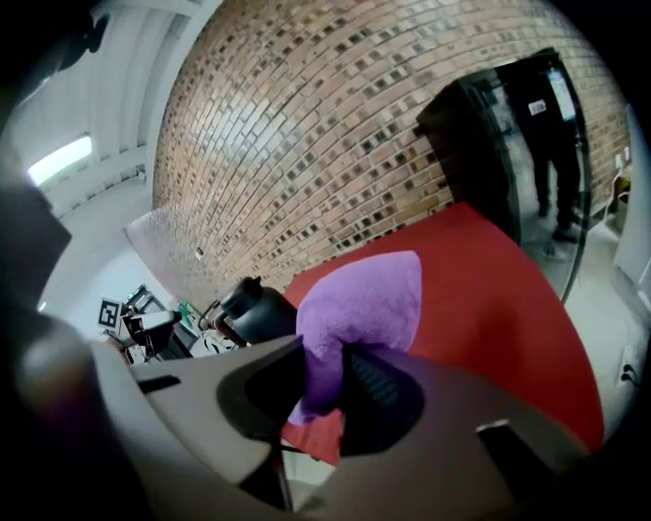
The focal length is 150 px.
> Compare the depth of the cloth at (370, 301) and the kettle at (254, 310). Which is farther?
The kettle
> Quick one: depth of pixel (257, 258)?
~122.0 cm
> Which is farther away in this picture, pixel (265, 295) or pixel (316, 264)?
Pixel (316, 264)
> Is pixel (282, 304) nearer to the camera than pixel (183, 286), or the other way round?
Pixel (282, 304)
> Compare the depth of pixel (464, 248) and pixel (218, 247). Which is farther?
Pixel (218, 247)
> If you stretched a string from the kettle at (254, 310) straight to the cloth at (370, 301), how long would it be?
~28.8 cm
